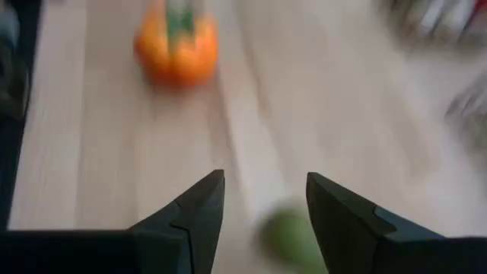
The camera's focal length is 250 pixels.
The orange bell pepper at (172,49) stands 63 millimetres high.
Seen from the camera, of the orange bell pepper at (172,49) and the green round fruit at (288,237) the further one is the orange bell pepper.
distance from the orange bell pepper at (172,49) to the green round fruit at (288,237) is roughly 185 millimetres
